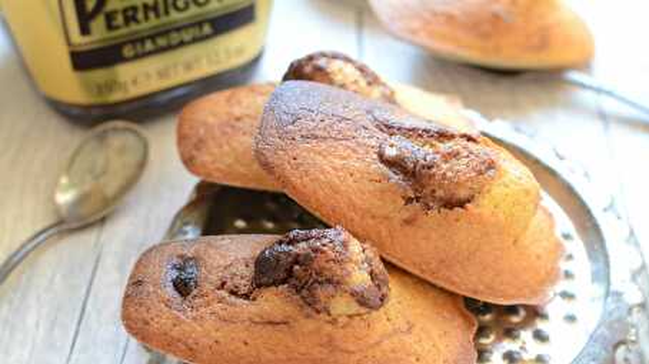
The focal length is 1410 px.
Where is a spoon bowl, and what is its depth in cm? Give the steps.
Pixel: (100, 173)
Opposite edges: (63, 221), (135, 127)
Span in pixels = √((135 - 63)² + (221 - 127)²) = 118 px
Physical span ≈ 3.3 cm
Distance = focal length × physical span / span in pixels = 1410 × 3.3 / 118 = 39.4 cm
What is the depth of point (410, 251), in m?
0.31
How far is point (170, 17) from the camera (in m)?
0.39
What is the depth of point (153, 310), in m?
0.30
